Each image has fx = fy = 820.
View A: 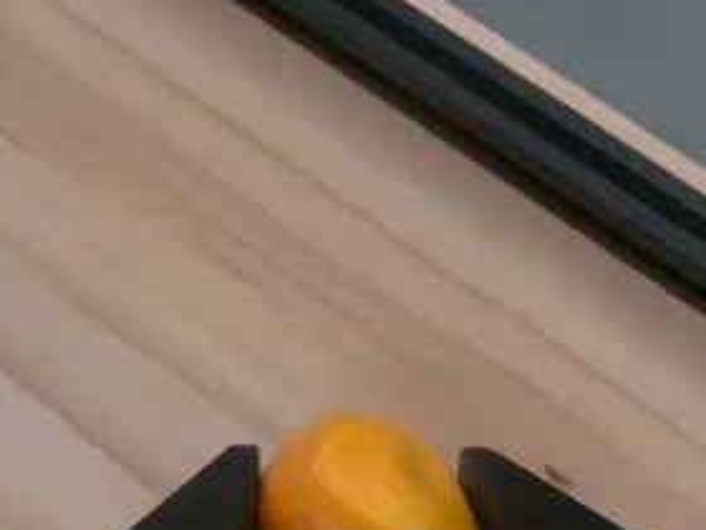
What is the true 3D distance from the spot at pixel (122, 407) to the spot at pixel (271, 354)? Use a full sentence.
The 3D distance between the spot at pixel (122, 407) and the spot at pixel (271, 354) comes to 4.3 centimeters.

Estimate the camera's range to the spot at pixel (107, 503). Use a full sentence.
The z-distance from the camera to the spot at pixel (107, 503) is 20.8 centimeters.

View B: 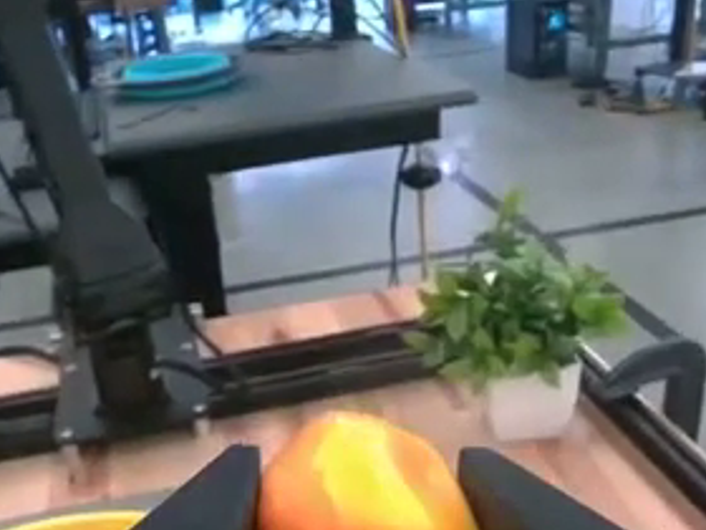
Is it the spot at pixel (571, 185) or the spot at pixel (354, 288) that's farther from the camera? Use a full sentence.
Between the spot at pixel (354, 288) and the spot at pixel (571, 185), the one that lies farther from the camera is the spot at pixel (571, 185).

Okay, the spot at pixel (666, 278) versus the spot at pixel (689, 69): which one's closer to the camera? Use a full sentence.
When the spot at pixel (666, 278) and the spot at pixel (689, 69) are compared by distance to the camera, the closer is the spot at pixel (666, 278).

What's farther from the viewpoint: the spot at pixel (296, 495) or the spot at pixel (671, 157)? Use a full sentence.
Between the spot at pixel (671, 157) and the spot at pixel (296, 495), the one that lies farther from the camera is the spot at pixel (671, 157).

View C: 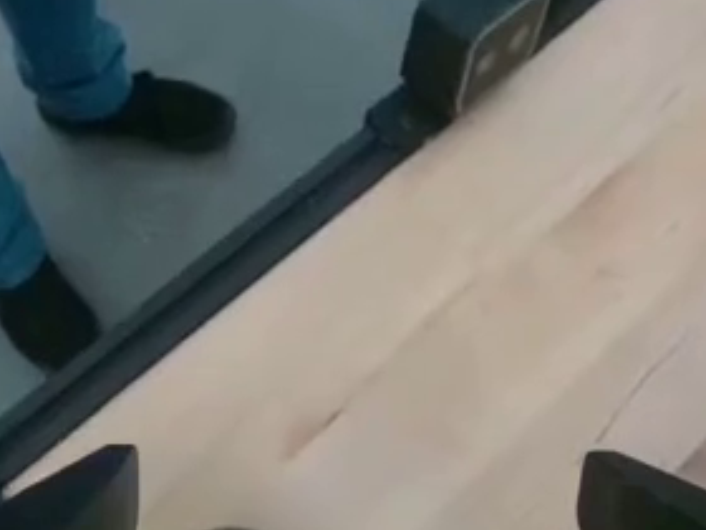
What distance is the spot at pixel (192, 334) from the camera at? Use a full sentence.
By my estimate, the spot at pixel (192, 334) is 28.7 centimeters from the camera.

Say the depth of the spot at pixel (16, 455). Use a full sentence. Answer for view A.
Relative to the camera, the spot at pixel (16, 455) sits at a depth of 21.0 centimeters.

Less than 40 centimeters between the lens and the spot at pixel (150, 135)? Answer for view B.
no

